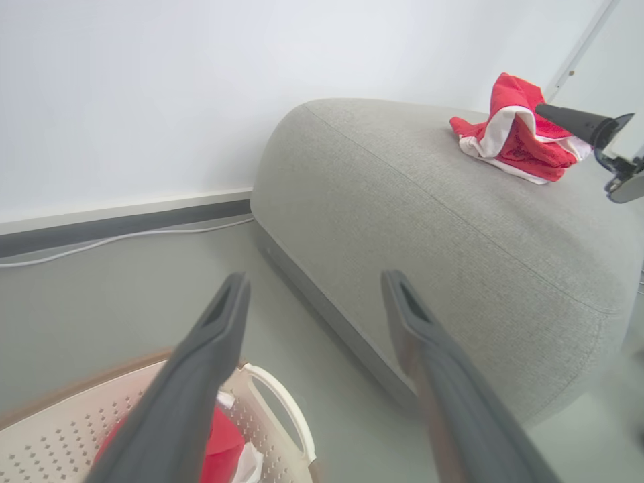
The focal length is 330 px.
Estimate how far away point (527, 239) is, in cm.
35.5
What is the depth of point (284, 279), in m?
0.696
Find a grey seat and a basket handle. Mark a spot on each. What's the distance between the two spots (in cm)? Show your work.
Grey seat: at (429, 215), depth: about 39.0 cm
Basket handle: at (287, 415), depth: about 31.4 cm
Difference in the image plane: about 25.9 cm
Depth difference = 39.0 - 31.4 = 7.6 cm
Straight-line distance = sqrt(difference in the image plane^2 + depth difference^2) = sqrt(25.9^2 + 7.6^2) = 27.0 cm
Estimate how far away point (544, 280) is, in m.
0.331
